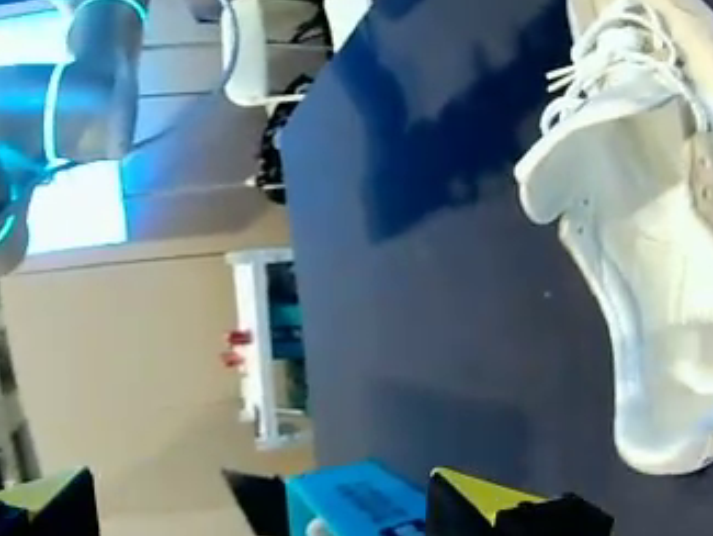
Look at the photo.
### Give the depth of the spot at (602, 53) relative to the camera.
18.7 cm

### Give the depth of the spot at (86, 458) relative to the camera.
206.3 cm

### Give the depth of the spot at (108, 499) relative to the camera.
213.4 cm

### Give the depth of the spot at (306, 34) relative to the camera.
195.3 cm

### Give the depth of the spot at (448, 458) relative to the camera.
50.0 cm

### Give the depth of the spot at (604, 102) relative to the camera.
13.1 cm

